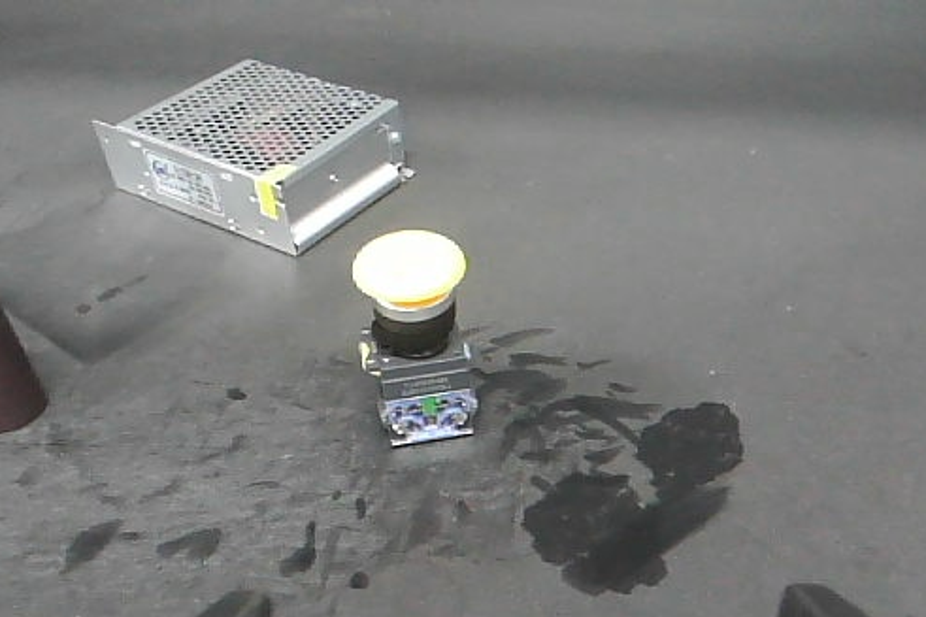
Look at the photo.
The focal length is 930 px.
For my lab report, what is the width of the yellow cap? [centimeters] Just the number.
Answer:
3.8
